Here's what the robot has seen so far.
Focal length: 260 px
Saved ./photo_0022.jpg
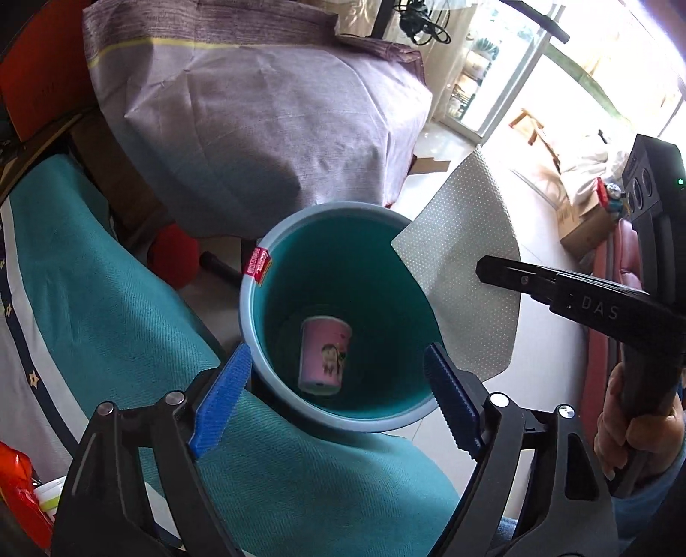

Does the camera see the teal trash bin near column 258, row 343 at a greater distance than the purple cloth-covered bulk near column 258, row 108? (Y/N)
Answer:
N
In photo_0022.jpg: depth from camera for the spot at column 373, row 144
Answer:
0.310 m
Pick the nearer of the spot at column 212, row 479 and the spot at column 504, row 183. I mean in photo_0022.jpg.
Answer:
the spot at column 212, row 479
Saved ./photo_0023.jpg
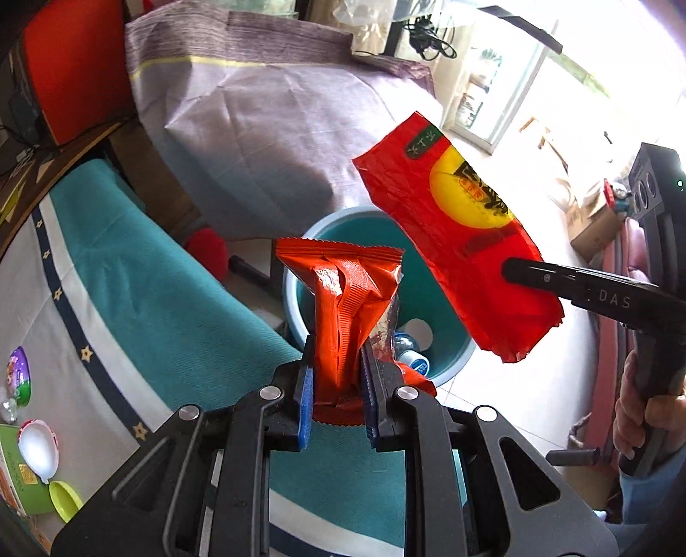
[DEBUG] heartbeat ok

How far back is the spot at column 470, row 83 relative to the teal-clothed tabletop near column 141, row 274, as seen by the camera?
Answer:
0.864 m
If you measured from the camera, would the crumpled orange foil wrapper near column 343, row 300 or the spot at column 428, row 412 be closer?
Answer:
the spot at column 428, row 412
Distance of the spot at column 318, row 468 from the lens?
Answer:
0.150 m
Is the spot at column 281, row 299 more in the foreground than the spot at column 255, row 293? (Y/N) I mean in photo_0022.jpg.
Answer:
N
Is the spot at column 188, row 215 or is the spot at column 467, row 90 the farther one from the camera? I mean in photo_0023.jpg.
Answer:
the spot at column 467, row 90
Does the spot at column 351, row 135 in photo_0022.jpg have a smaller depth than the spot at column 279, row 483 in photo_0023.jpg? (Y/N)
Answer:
N
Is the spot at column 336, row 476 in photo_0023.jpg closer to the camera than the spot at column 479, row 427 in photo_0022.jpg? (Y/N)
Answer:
N
